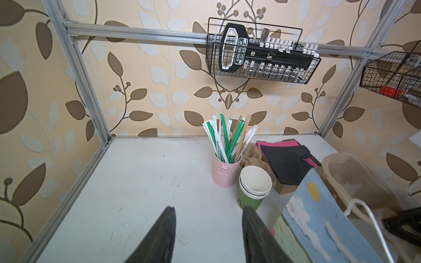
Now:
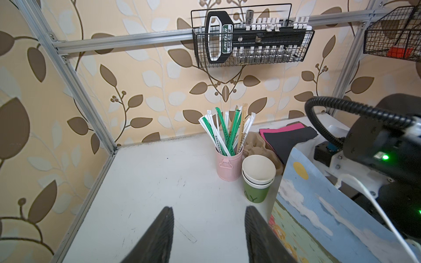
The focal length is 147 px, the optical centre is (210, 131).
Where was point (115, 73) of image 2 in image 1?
[122, 63]
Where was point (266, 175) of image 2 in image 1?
[263, 187]
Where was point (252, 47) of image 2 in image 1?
[263, 63]
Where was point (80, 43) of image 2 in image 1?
[92, 27]
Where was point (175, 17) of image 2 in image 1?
[192, 20]
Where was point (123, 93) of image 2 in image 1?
[128, 84]
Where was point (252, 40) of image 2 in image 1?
[263, 56]
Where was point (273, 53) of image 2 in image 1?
[280, 72]
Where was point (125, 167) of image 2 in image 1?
[118, 159]
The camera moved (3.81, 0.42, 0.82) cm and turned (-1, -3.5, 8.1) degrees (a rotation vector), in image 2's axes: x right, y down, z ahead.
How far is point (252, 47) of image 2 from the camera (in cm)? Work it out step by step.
In image 1: (263, 63)
Lens distortion: small, but non-square pixels can throw off triangulation
Estimated depth: about 46.2 cm
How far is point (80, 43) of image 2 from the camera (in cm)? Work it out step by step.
In image 1: (92, 27)
Lens distortion: small, but non-square pixels can throw off triangulation
Estimated depth: about 50.3 cm
